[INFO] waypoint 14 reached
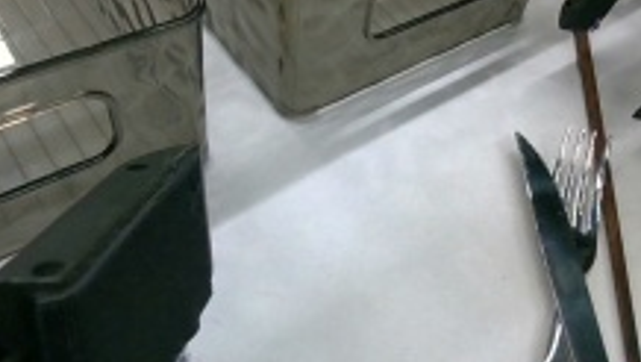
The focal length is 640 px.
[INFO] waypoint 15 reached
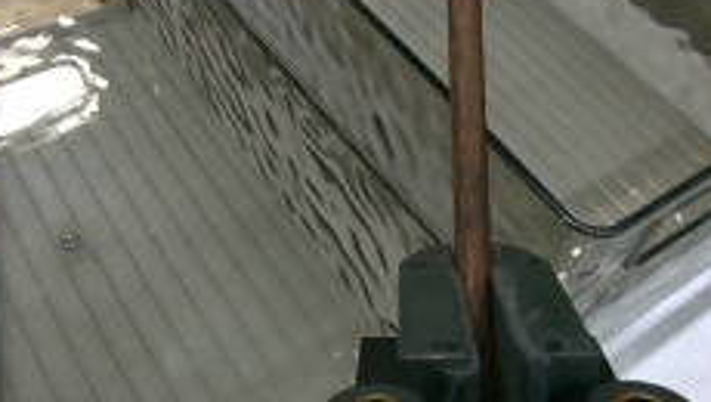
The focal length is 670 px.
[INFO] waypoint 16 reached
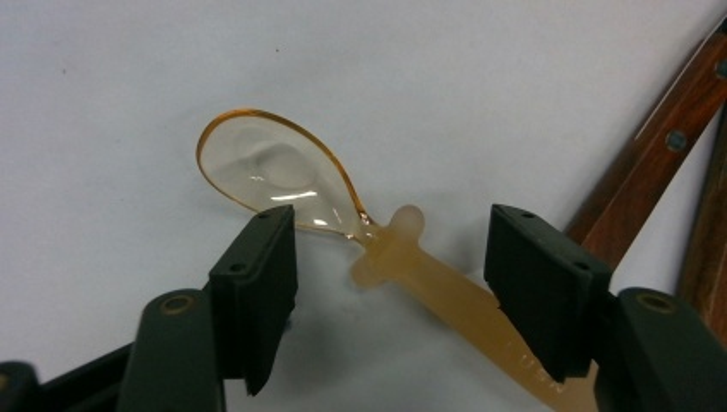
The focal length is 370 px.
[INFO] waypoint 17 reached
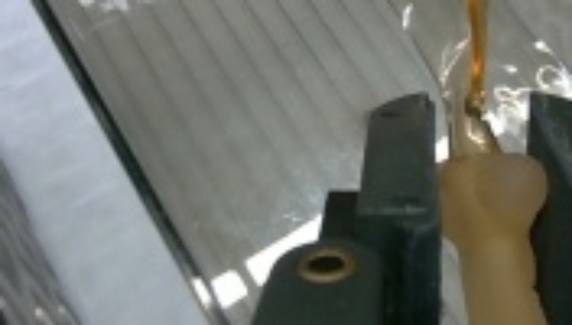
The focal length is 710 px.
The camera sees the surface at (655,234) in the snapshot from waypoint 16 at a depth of 11.7 cm.
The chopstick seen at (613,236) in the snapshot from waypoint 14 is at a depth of 24.3 cm.
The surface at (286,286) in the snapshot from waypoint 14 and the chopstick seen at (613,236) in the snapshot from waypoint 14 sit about 12.9 cm from each other.
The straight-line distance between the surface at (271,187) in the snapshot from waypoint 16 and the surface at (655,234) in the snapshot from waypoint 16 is 12.0 cm.
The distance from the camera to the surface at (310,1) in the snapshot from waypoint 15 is 25.4 cm.
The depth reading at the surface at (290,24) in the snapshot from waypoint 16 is 10.7 cm.
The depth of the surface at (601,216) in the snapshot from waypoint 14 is 25.0 cm.
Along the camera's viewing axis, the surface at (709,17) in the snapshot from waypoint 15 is 27.5 cm out.
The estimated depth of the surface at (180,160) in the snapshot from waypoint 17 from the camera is 24.4 cm.
